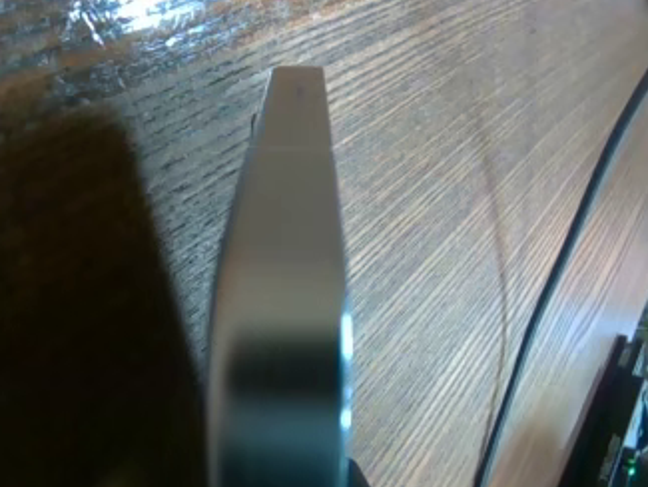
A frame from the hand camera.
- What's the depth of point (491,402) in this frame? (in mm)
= 266
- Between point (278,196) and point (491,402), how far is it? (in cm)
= 22.3
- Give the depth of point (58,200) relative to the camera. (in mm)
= 84
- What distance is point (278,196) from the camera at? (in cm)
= 6.8
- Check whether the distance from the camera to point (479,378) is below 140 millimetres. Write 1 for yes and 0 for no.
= 0
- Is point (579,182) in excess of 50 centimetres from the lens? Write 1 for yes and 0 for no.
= 0
